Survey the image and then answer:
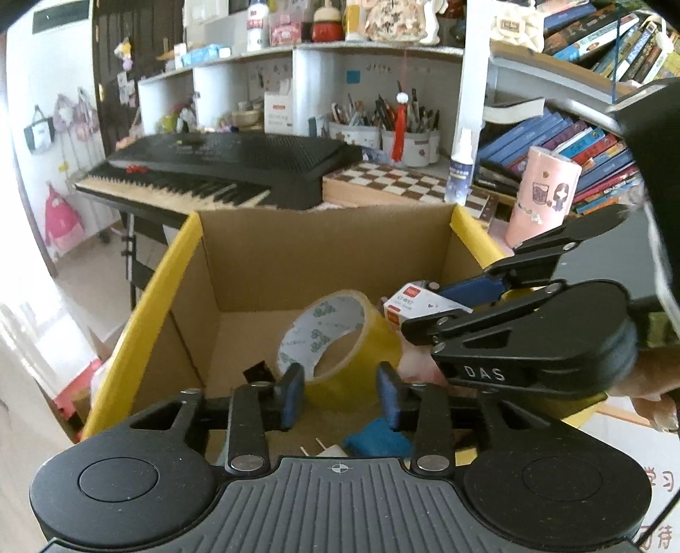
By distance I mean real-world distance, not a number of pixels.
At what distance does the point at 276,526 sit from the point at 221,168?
696 millimetres

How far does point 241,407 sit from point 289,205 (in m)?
0.458

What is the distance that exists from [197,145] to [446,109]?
0.677 meters

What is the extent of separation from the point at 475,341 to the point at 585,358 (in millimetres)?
54

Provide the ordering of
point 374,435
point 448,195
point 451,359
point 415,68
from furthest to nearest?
1. point 415,68
2. point 448,195
3. point 374,435
4. point 451,359

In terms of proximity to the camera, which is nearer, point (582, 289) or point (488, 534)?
point (488, 534)

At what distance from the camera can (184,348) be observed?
212 millimetres

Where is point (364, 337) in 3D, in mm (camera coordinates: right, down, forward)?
(14, 26, 190)

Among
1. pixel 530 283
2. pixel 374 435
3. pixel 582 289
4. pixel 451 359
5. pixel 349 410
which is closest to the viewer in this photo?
pixel 582 289

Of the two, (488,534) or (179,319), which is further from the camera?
(179,319)

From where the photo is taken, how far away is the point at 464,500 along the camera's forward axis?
48 millimetres

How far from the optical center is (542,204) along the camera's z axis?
0.381 metres

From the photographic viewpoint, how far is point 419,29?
0.392 meters

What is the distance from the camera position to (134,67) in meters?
1.123

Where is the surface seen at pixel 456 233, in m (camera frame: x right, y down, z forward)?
(0.105, -0.055, 0.275)

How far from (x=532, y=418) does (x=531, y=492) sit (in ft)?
0.100

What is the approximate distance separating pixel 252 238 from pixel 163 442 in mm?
229

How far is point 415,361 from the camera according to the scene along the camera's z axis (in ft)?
0.636

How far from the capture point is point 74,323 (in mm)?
1297

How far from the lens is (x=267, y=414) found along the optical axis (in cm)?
9.2

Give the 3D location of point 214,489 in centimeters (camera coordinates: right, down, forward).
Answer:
(-2.5, 3.9, 5.0)

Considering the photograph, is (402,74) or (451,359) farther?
(402,74)

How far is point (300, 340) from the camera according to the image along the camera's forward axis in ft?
0.828
